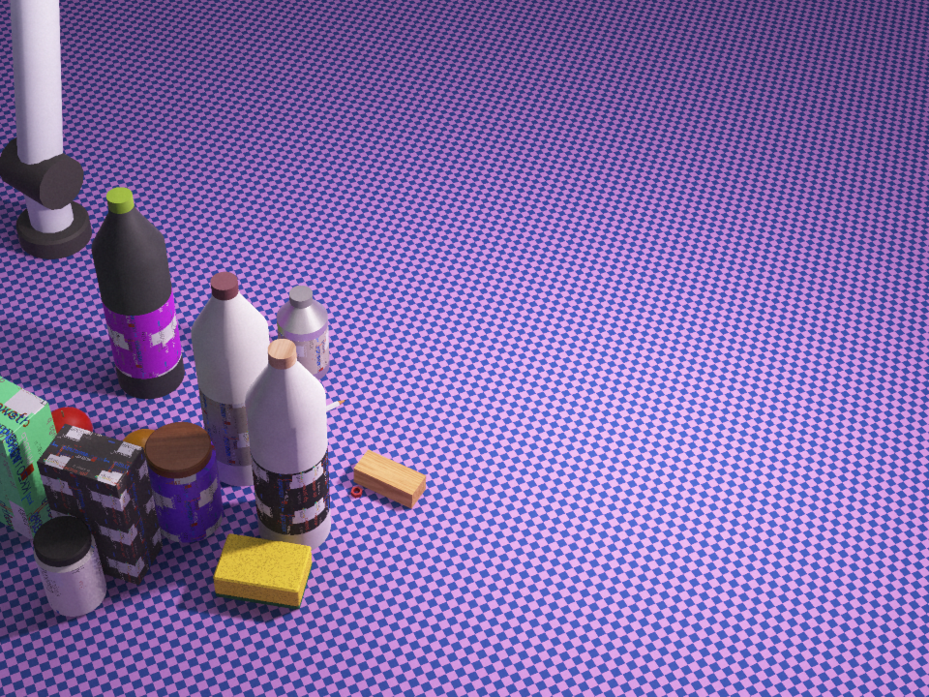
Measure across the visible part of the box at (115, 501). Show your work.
Real size ≈ 11.6 cm
Opposite edges: (51, 514), (152, 494)
Size in pixels = √((152 - 51)² + (514 - 494)²) = 103 px
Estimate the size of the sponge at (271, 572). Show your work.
Real size ≈ 10.6 cm
Opposite edges: (218, 564), (308, 578)
Size in pixels = √((308 - 218)² + (578 - 564)²) = 91 px
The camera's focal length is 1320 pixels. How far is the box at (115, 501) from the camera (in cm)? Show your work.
Depth = focal length × real size / size in pixels = 1320 × 11.6 / 103 = 148.7 cm
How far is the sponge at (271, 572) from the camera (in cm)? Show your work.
Depth = focal length × real size / size in pixels = 1320 × 10.6 / 91 = 153.8 cm
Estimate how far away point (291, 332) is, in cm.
171.4
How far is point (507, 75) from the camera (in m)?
2.304
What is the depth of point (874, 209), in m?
2.097
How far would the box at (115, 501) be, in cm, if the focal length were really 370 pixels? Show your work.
Depth = focal length × real size / size in pixels = 370 × 11.6 / 103 = 41.7 cm
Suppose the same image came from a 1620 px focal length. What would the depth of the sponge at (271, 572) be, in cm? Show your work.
Depth = focal length × real size / size in pixels = 1620 × 10.6 / 91 = 188.7 cm
